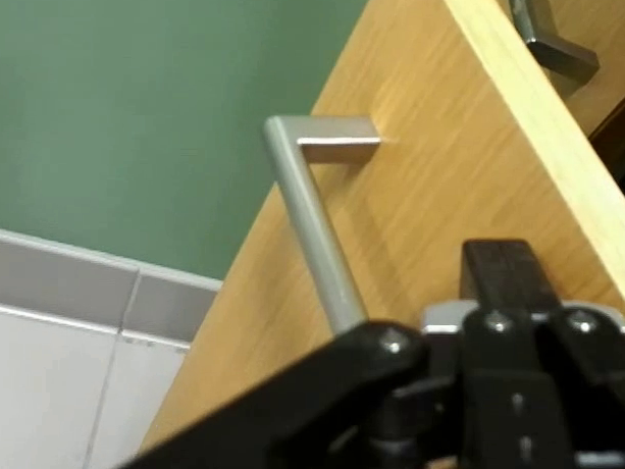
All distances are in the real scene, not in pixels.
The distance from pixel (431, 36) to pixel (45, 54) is 611 mm.
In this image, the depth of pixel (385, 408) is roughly 117 mm.
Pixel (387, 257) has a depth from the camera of 213 mm.
